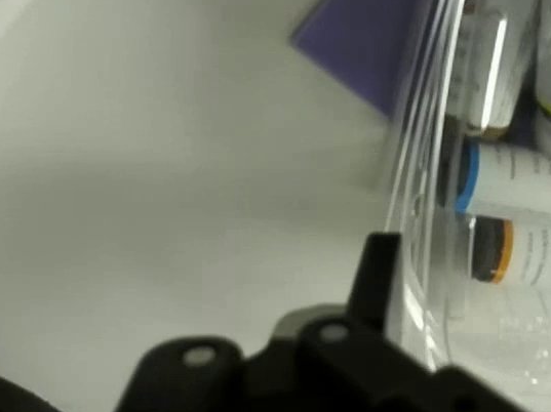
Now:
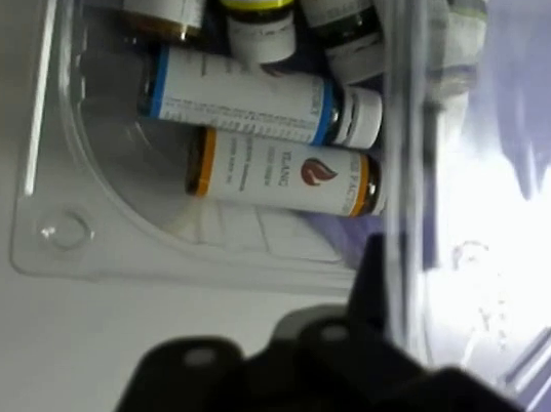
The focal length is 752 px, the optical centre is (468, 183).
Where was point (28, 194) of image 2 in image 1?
hidden
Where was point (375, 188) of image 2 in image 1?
out of view
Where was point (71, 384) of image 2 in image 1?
out of view
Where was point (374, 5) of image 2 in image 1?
out of view
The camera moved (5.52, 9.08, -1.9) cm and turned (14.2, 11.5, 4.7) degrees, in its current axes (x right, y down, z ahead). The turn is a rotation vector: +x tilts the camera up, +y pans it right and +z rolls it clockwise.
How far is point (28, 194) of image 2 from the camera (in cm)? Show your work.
In image 1: hidden, so can't triangulate
Depth ≈ 25.0 cm
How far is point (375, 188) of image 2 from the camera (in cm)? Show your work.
In image 1: out of view, so can't triangulate
Depth ≈ 27.0 cm
